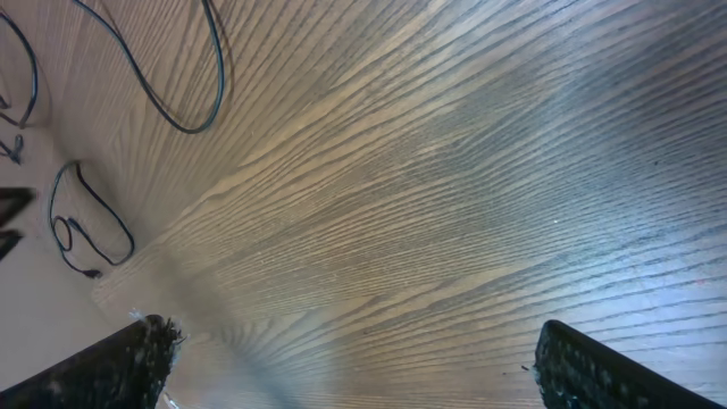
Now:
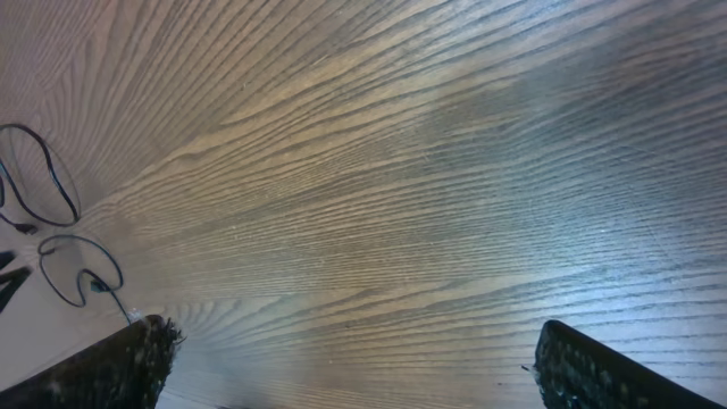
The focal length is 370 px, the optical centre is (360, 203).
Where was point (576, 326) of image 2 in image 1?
[555, 311]
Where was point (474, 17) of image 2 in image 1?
[416, 59]
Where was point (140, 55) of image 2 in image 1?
[170, 118]
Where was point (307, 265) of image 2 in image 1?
[323, 280]
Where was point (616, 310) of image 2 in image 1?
[584, 292]
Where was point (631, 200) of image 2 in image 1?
[571, 192]
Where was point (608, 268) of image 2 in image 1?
[568, 254]
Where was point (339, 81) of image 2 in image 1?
[323, 121]
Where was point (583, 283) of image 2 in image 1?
[551, 270]
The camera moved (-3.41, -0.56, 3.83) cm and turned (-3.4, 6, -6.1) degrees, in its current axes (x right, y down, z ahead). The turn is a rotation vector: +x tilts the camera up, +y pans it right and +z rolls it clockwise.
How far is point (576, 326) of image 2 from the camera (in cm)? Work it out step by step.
In image 1: (555, 311)
Lens distortion: small
With the camera's turn undone = (555, 311) rotated by (3.4, -6, 6.1) degrees = (495, 300)
Disparity in x = 495 − 576 = -81 px
Pixels from centre = 495 − 360 = 135 px
Depth = (focal length × move right − pixels from centre × move ahead) / disparity = (370 × (-3.41) − 135 × 3.83) / (-81) = (-1261.7 − 517.05) / (-81) = -1778.75 / (-81) = 22.0 cm
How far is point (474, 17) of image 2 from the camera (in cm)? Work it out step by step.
In image 1: (416, 59)
Lens distortion: small
With the camera's turn undone = (416, 59) rotated by (3.4, -6, 6.1) degrees = (394, 40)
Disparity in x = 394 − 474 = -80 px
Pixels from centre = 394 − 360 = 34 px
Depth = (focal length × move right − pixels from centre × move ahead) / disparity = (370 × (-3.41) − 34 × 3.83) / (-80) = (-1261.7 − 130.22) / (-80) = -1391.92 / (-80) = 17.4 cm
